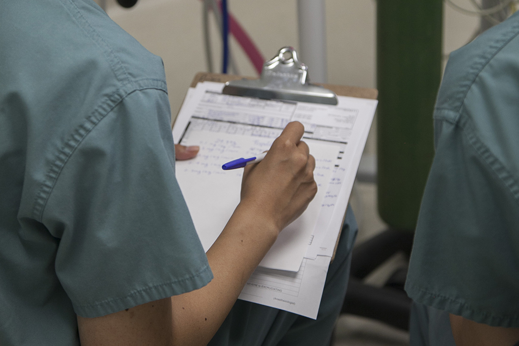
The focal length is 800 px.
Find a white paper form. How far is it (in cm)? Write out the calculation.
Position in the image: (315, 268)
Edges: (298, 312), (302, 103)
Size in pixels = √((302 − 298)² + (312 − 103)²) = 209 px
Physical size ≈ 23.3 cm
Distance = focal length × physical size / size in pixels = 800 × 23.3 / 209 = 89.2 cm
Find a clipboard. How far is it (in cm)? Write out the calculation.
Position in the image: (285, 87)
Edges: (198, 73), (375, 98)
Size in pixels = √((375 − 198)² + (98 − 73)²) = 179 px
Physical size ≈ 23.9 cm
Distance = focal length × physical size / size in pixels = 800 × 23.9 / 179 = 106.8 cm
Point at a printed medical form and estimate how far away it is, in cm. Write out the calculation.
Position in the image: (252, 138)
Edges: (222, 84), (316, 316)
Size in pixels = √((316 − 222)² + (316 − 84)²) = 250 px
Physical size ≈ 30.9 cm
Distance = focal length × physical size / size in pixels = 800 × 30.9 / 250 = 98.9 cm
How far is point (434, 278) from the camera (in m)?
0.764
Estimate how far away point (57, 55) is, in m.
0.695
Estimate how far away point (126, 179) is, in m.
0.705
